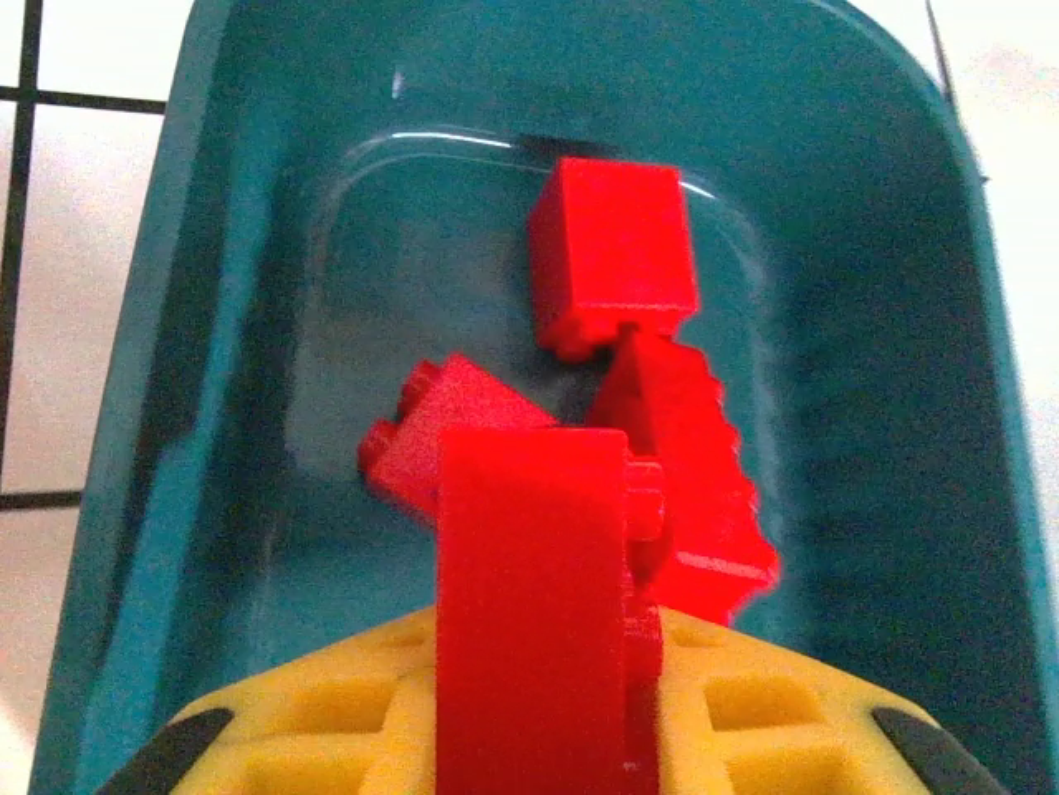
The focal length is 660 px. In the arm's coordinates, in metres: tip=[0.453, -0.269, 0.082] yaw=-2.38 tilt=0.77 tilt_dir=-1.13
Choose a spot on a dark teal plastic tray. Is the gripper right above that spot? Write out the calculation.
Dark teal plastic tray: pixel (927, 414)
Spot straight below the gripper: (536, 639)
Error right in the picture ~ 0.098 m
Error up in the picture ~ 0.043 m
Picture right, in the arm's axes = (cos(yaw), sin(yaw)) = (cos(-2.38), sin(-2.38)) = (-0.724, -0.690)
Picture up, in the arm's axes = (-sin(yaw), cos(yaw)) = (0.690, -0.724)
Move = error right * picture right + error up * picture up = 0.098 * (-0.724, -0.690) + 0.043 * (0.690, -0.724) = (-0.041, -0.099) m
Goal = tip + move = (0.453, -0.269) + (-0.041, -0.099) = (0.412, -0.368) m
Distance to move = sqrt((-0.041)**2 + (-0.099)**2) = 0.107 m
Lined up (within 0.02 m)? 0.107 >= 0.02, so no
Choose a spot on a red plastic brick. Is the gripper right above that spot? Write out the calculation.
Red plastic brick: pixel (530, 563)
Spot straight below the gripper: (536, 639)
Error right in the picture ~ -0.012 m
Error up in the picture ~ 0.010 m
Picture right, in the arm's axes = (cos(yaw), sin(yaw)) = (cos(-2.38), sin(-2.38)) = (-0.724, -0.690)
Picture up, in the arm's axes = (-sin(yaw), cos(yaw)) = (0.690, -0.724)
Move = error right * picture right + error up * picture up = -0.012 * (-0.724, -0.690) + 0.010 * (0.690, -0.724) = (0.016, 0.001) m
Goal = tip + move = (0.453, -0.269) + (0.016, 0.001) = (0.469, -0.268) m
Distance to move = sqrt(0.016**2 + 0.001**2) = 0.016 m
Lined up (within 0.02 m)? 0.016 < 0.02, so yes
